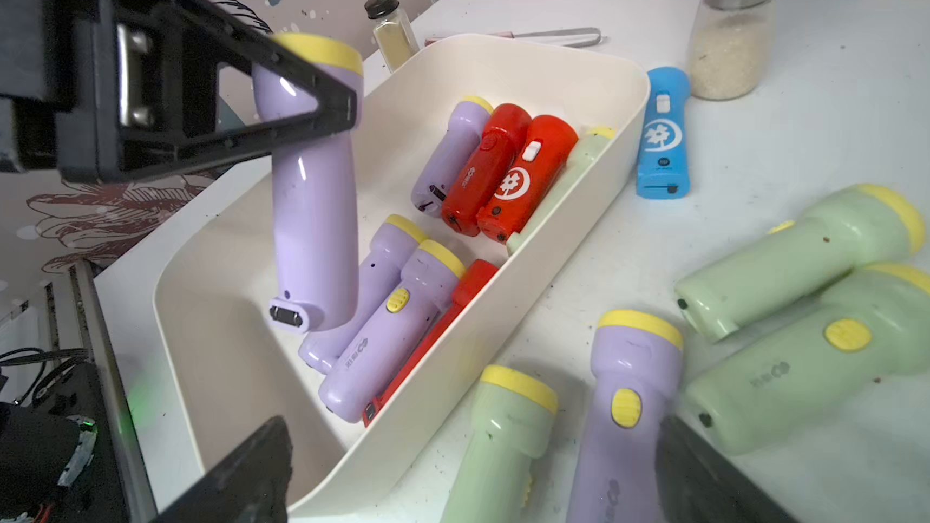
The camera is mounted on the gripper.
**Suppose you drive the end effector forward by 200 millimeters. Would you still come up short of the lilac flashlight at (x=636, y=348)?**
Nope.

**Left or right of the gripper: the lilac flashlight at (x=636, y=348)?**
Right, judging by the image.

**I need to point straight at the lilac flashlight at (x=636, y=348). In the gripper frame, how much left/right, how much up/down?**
Move 83 millimeters right and 49 millimeters down.

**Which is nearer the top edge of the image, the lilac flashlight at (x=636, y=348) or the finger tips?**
The lilac flashlight at (x=636, y=348) is nearer the top of the image than the finger tips.

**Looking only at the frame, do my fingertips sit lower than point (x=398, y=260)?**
Yep.

